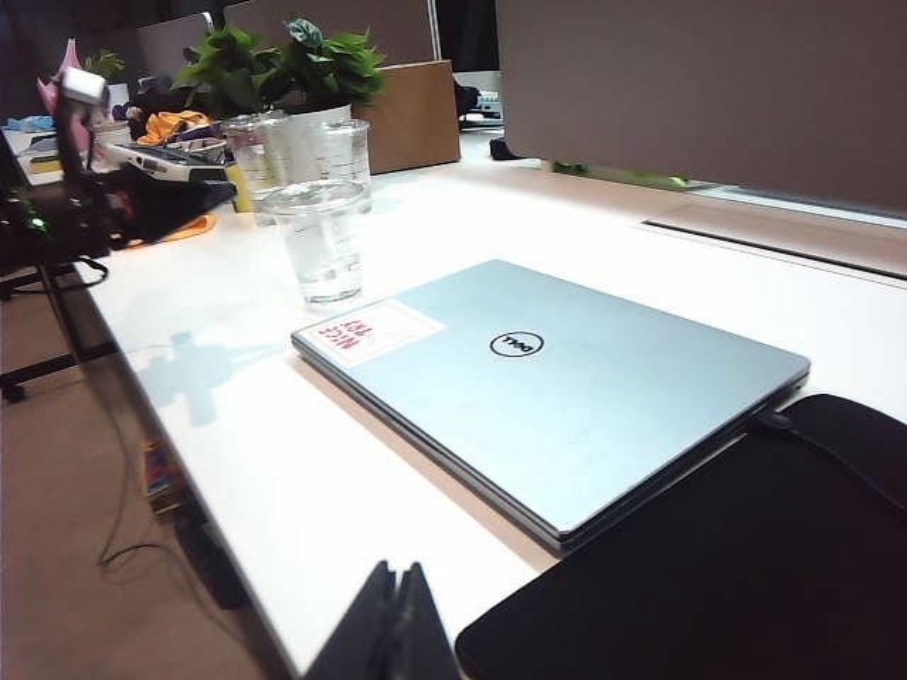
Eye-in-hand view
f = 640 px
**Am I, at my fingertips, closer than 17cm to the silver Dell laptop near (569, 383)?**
no

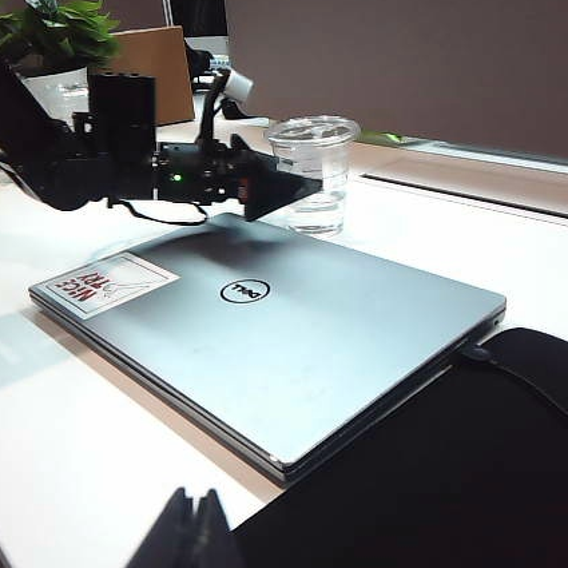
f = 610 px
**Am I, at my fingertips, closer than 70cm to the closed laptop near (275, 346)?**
yes

